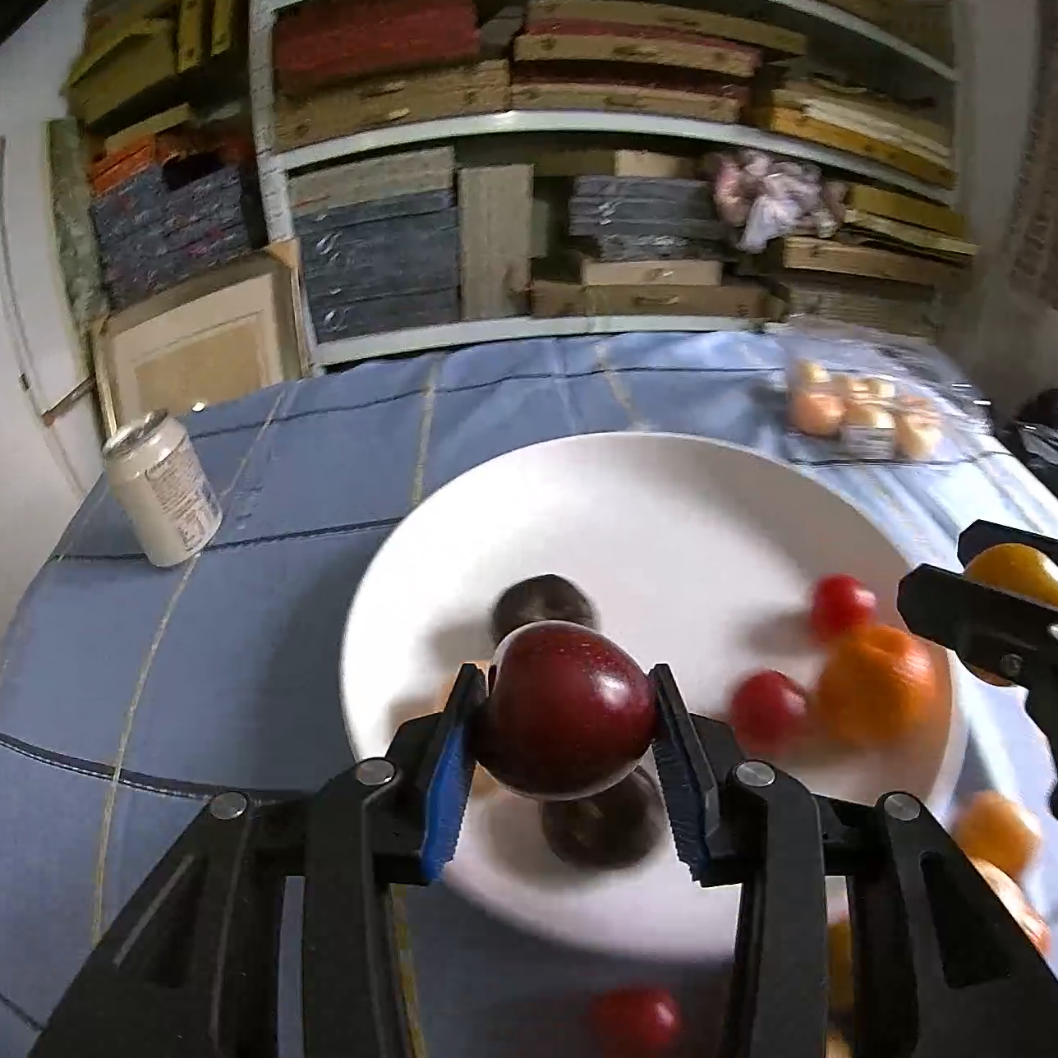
> If a lamp at the camera lit two equally pale objects, which would get more light, the orange at (x=876, y=688) or the dark fruit at (x=566, y=722)?
The dark fruit.
> Compared with the orange at (x=876, y=688), does the dark fruit at (x=566, y=722) need the focus ring turned more toward minimum focus?
Yes.
> If someone at the camera is told to take the rightmost of the two, which do they pick, the dark fruit at (x=566, y=722) or the orange at (x=876, y=688)?
The orange.
> To stack the dark fruit at (x=566, y=722) on top of the orange at (x=876, y=688), which way across the picture must the dark fruit at (x=566, y=722) be moved, left or right?
Right.
